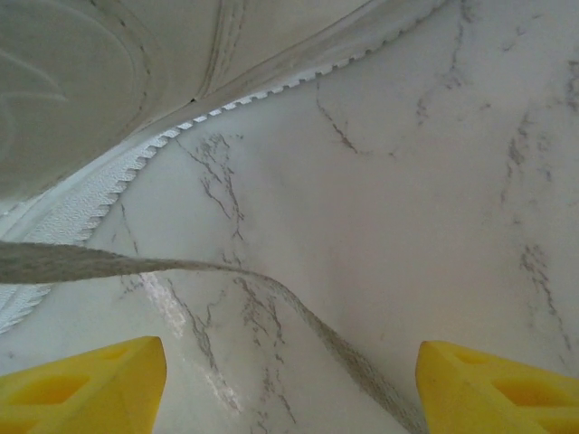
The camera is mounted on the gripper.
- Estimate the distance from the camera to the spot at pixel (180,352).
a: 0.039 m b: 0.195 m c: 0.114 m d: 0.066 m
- c
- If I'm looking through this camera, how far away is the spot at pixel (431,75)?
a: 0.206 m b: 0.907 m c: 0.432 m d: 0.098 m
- d
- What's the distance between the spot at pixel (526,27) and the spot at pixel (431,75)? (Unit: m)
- 0.027 m
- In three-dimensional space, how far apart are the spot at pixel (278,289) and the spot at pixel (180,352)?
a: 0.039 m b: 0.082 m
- a
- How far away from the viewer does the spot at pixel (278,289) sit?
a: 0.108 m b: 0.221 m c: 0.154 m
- a
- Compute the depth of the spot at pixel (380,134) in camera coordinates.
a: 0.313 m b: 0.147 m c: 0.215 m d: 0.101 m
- d
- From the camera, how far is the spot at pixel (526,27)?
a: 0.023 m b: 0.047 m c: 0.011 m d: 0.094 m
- d
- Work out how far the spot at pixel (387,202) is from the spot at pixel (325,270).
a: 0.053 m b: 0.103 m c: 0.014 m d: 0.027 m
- d
